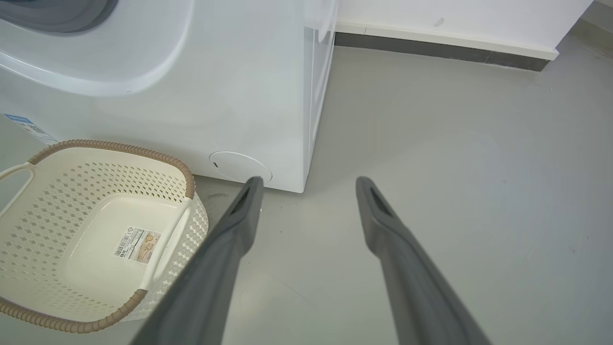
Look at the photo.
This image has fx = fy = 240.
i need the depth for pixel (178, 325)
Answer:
approx. 5.4 centimeters
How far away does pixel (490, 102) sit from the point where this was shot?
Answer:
approx. 64.7 centimeters
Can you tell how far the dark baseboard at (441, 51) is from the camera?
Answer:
approx. 74.0 centimeters
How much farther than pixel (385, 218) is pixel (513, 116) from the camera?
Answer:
approx. 53.3 centimeters
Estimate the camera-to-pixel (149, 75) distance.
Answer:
approx. 28.7 centimeters
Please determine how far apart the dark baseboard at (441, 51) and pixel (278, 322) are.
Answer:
approx. 87.1 centimeters
